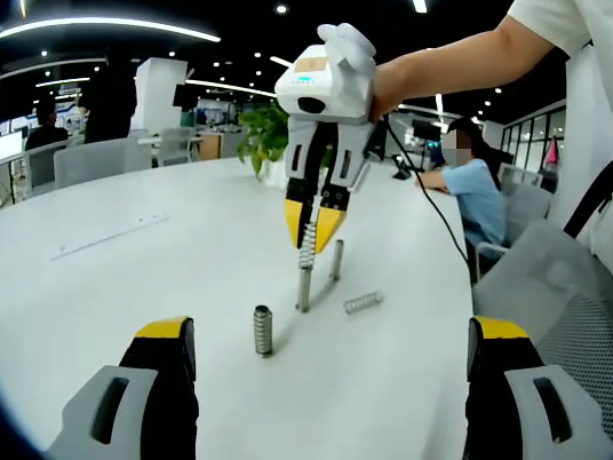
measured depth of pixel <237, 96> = 5661 millimeters
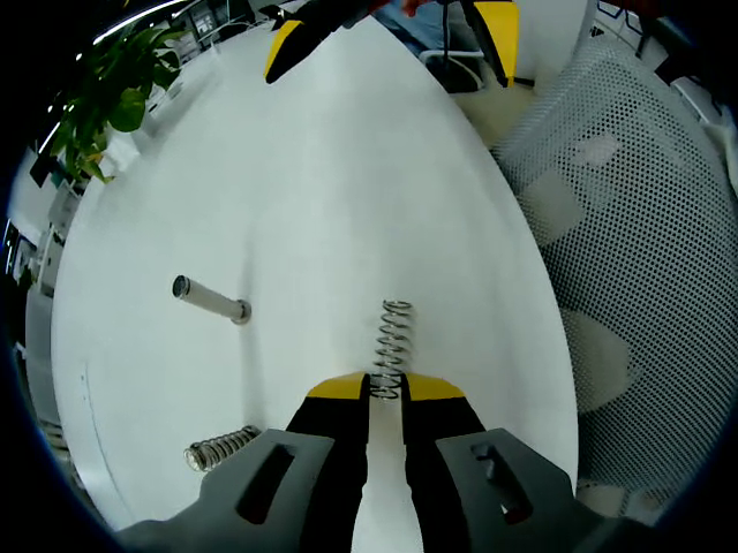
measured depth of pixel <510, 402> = 110 millimeters
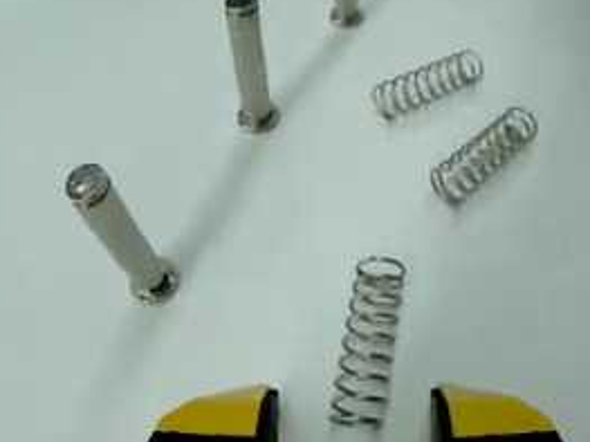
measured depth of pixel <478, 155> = 171 millimeters
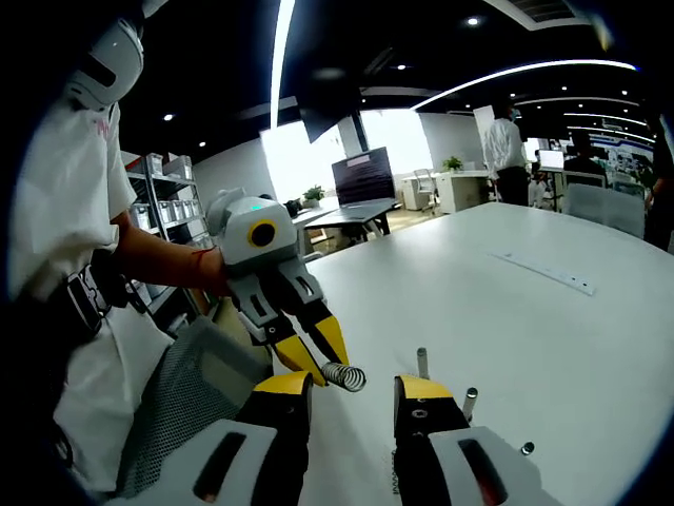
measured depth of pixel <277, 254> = 210 millimeters
